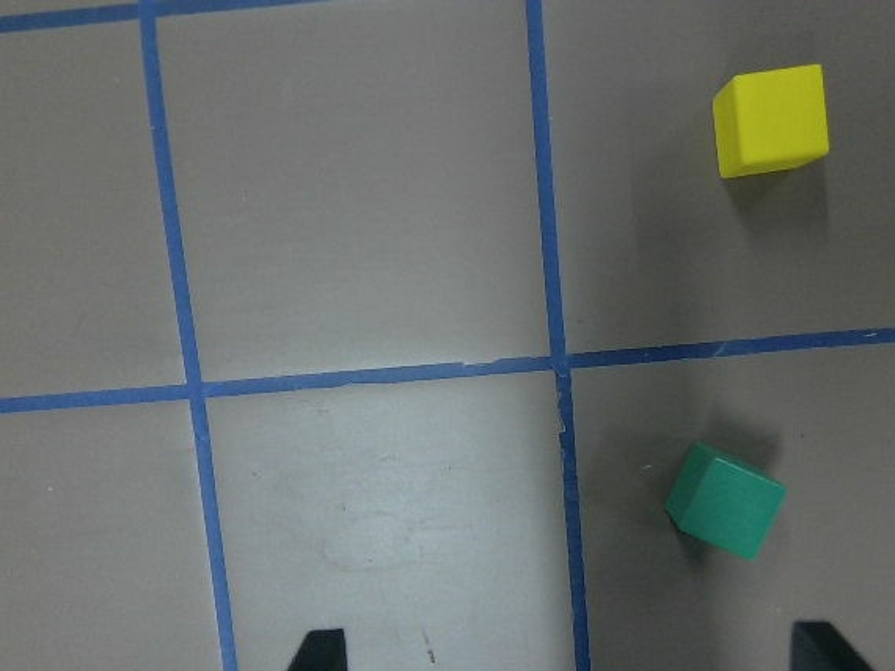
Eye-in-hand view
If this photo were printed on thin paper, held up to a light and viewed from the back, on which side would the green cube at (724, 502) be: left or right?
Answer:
Left
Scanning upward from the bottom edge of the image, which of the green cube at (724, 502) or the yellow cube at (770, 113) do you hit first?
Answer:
The green cube
